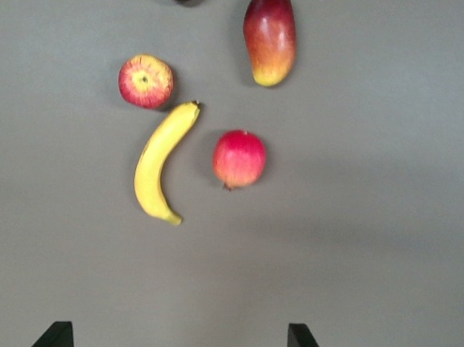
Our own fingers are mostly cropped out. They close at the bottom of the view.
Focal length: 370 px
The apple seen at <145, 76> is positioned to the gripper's left.
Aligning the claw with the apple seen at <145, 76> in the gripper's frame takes 6.6 cm to the left and 20.3 cm up.
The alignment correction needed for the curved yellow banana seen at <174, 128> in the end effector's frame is 3.2 cm to the left and 14.0 cm up.
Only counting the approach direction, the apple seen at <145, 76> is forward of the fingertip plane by 33.2 cm.
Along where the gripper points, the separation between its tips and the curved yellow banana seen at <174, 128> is 36.9 cm.
